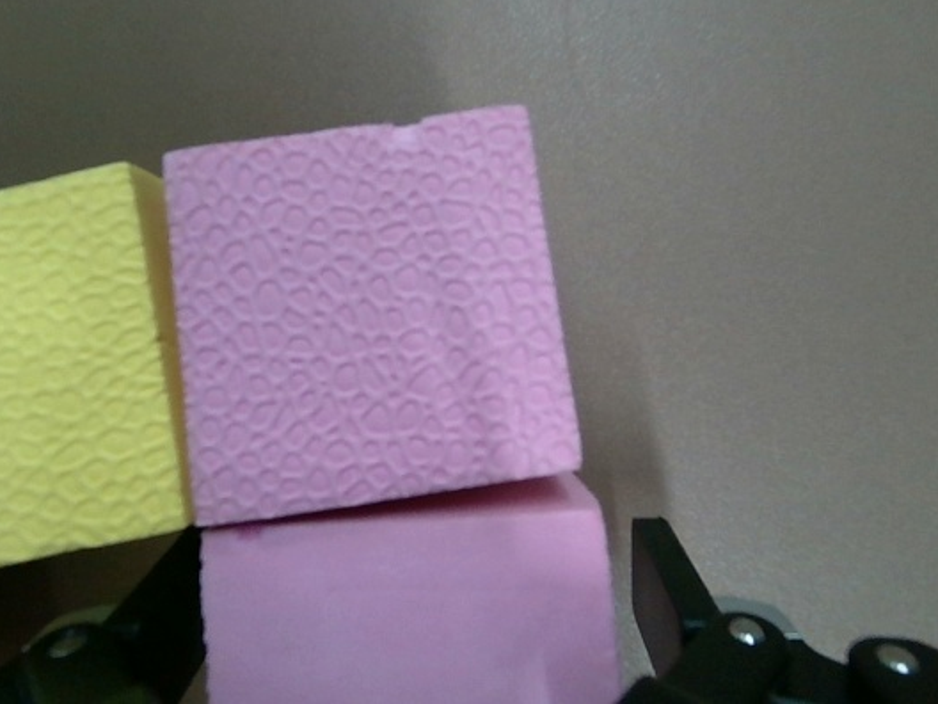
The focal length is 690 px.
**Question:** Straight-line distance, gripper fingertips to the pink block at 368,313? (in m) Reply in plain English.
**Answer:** About 0.078 metres.

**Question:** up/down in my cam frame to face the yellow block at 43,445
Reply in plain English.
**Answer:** Head up to aim at the yellow block at 43,445.

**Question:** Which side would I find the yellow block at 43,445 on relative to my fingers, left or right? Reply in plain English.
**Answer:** Left, as far as I can tell.

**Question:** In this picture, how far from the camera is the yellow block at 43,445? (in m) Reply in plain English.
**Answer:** 0.106 metres.

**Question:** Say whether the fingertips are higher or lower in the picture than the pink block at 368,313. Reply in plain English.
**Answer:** The fingertips are lower in the picture.

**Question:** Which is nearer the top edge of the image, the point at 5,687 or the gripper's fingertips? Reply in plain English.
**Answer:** The gripper's fingertips are closer to the top edge than the point at 5,687.

